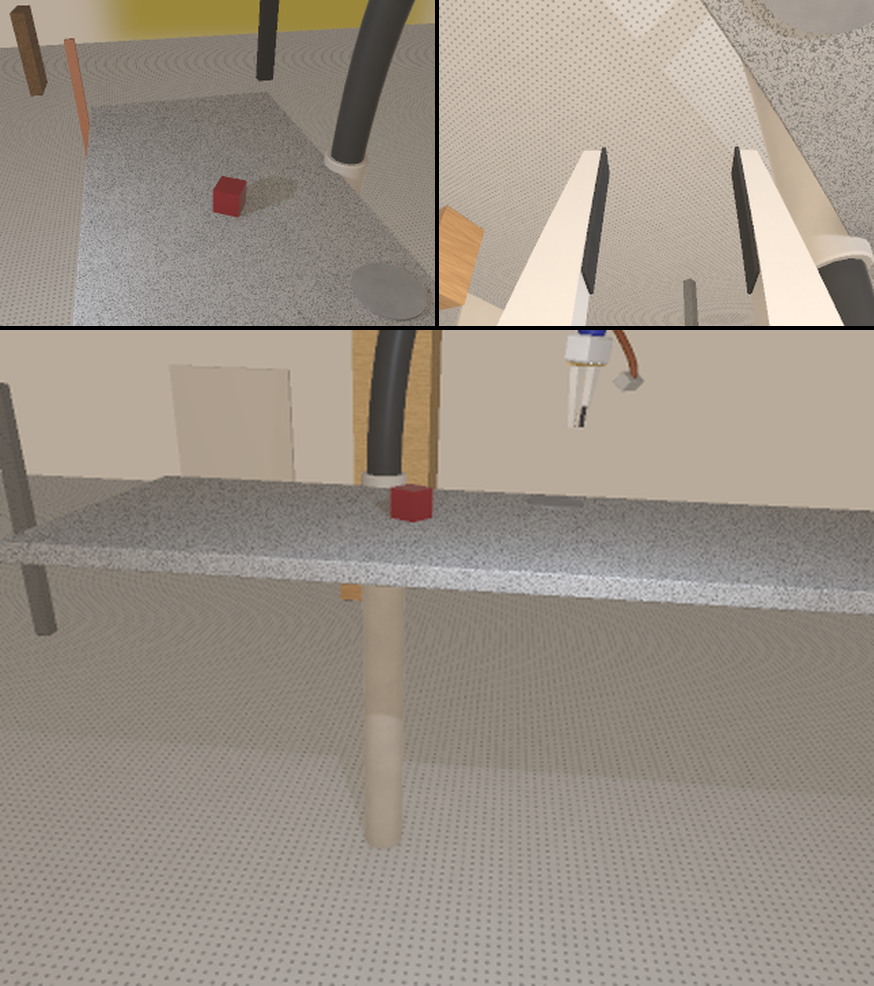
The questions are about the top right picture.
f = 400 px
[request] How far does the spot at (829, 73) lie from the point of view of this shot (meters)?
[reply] 0.234
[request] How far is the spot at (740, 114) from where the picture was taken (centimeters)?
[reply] 139.8
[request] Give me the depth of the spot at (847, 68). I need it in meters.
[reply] 0.231
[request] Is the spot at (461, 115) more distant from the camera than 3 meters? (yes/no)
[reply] No.
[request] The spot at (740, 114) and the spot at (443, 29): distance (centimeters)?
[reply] 105.4
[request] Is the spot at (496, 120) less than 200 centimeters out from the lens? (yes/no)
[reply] Yes.
